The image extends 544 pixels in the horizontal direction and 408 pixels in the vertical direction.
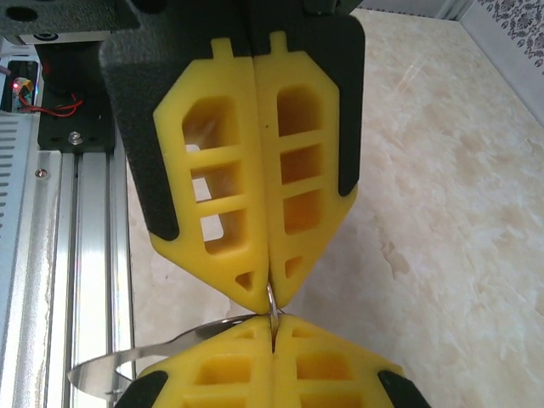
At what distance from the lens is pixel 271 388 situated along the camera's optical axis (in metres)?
0.059

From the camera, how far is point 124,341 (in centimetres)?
26.9

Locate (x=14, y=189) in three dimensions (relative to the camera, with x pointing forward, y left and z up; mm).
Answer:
(309, 242, 16)

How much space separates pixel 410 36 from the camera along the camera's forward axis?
654 millimetres

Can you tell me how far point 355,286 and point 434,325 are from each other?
0.094 metres

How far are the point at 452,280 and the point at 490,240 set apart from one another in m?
0.097

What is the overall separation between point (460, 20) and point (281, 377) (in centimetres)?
97.0

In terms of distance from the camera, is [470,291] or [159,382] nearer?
[159,382]

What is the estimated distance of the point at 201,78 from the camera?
0.198 feet

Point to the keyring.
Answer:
(102, 365)

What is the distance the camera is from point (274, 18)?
6.2 cm

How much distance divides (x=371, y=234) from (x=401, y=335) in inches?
4.41

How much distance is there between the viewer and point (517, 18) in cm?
67.3

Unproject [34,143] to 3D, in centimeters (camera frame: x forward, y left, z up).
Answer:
(33.8, 24.3, 6.6)

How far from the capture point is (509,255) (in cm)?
42.4

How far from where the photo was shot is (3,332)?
0.253m

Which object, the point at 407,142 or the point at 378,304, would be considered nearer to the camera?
the point at 378,304
